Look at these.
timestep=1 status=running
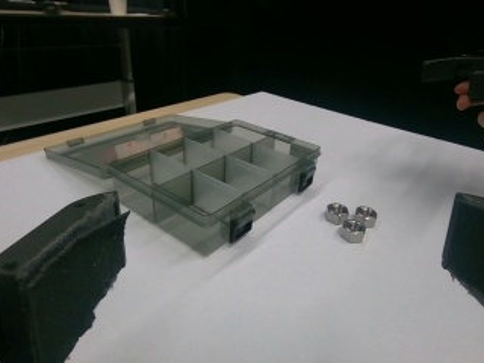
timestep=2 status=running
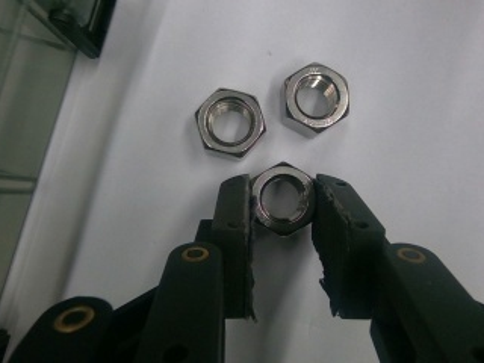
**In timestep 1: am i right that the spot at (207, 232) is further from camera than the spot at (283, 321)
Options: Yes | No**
Yes

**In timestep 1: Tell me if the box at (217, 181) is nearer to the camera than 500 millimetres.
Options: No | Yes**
Yes

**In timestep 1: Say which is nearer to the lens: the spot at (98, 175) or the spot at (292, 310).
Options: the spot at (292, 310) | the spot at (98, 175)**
the spot at (292, 310)

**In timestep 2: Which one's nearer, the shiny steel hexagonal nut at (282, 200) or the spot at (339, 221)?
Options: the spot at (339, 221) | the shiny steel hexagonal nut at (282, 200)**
the spot at (339, 221)

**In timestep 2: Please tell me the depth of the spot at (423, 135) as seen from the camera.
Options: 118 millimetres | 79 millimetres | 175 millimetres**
118 millimetres

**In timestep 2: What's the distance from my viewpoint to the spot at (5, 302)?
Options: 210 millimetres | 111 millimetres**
111 millimetres

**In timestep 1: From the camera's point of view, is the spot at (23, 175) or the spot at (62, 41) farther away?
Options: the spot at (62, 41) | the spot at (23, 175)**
the spot at (62, 41)

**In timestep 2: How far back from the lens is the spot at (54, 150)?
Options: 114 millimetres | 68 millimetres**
114 millimetres

